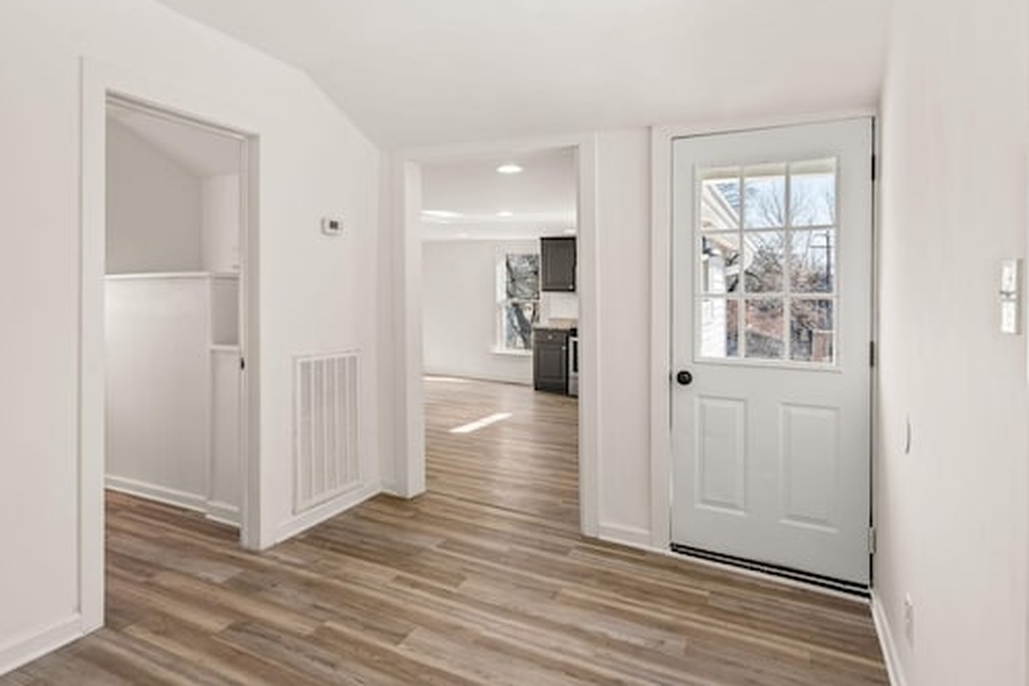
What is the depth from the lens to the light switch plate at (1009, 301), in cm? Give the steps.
Opposite edges: (1011, 259), (1009, 334)
Actual span parallel to the image plane ~ 11.3 cm
Span in pixels = sqrt((1011 - 1009)**2 + (334 - 259)**2) = 75 px
Focal length ~ 610 px
Depth = focal length * actual span / span in pixels = 610 * 11.3 / 75 = 91.9 cm
